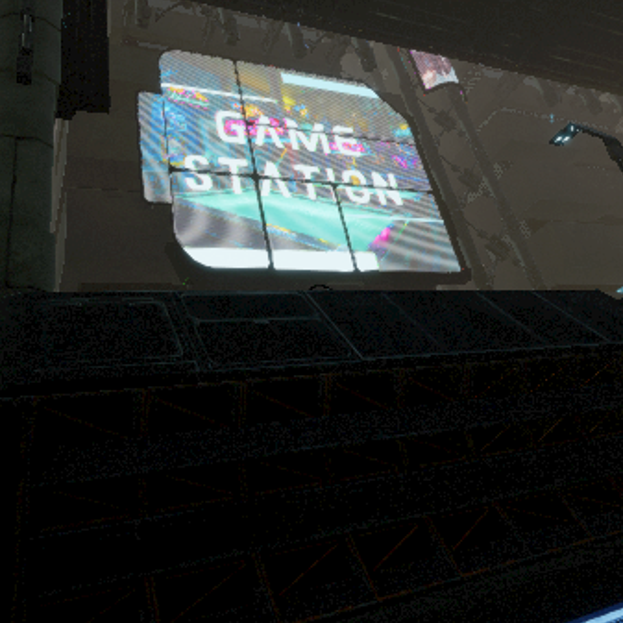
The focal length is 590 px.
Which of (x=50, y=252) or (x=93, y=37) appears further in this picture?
(x=93, y=37)

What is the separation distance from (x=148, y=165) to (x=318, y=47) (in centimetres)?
1094

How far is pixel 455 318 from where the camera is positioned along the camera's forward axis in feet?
14.8

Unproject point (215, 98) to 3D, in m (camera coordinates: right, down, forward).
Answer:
(-2.98, -6.54, 17.47)

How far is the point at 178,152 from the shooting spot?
16052 mm

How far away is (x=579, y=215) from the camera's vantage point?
24.7 meters

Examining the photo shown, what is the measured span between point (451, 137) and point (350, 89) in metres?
10.6

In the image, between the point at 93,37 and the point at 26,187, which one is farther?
the point at 93,37

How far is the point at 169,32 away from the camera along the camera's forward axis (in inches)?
774

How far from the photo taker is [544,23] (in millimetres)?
14430

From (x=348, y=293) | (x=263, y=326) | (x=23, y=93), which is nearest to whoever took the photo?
(x=263, y=326)

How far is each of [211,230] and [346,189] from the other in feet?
15.9

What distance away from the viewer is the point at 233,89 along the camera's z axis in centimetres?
1796

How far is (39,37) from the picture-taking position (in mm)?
6520

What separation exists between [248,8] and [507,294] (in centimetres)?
1110

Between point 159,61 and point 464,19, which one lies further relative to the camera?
point 159,61

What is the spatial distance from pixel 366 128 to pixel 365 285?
554cm

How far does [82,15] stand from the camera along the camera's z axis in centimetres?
811

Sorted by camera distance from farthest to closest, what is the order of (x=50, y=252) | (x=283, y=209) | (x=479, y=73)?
(x=479, y=73), (x=283, y=209), (x=50, y=252)

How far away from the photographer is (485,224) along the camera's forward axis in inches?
994

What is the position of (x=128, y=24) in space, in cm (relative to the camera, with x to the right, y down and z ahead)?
(-618, -957, 1857)

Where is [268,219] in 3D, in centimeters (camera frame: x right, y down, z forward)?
(-119, -260, 1637)

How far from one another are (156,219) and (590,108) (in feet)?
67.1
